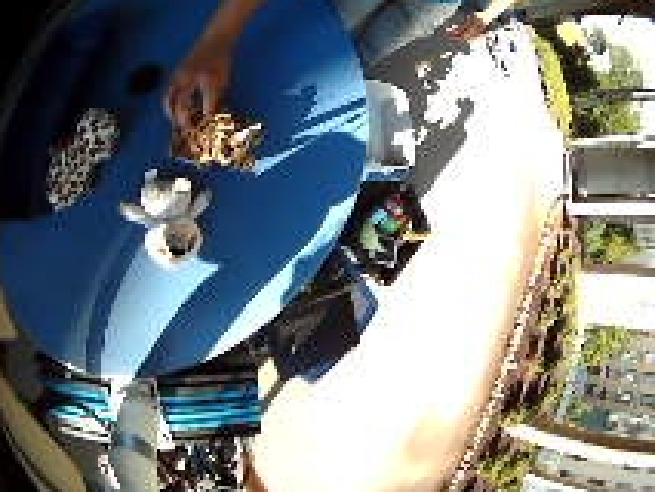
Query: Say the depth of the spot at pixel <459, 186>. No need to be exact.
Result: Approx. 7 feet.
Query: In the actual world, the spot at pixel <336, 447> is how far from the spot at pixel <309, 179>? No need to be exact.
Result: Approx. 6 feet.
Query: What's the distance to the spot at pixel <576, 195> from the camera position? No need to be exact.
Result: Approx. 17 feet.
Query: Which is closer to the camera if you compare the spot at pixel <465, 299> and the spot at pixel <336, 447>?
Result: The spot at pixel <336, 447>.
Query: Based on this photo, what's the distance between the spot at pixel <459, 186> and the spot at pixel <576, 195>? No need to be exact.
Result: Approx. 27 feet.
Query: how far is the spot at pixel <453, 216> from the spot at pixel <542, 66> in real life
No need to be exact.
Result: Approx. 23 feet.
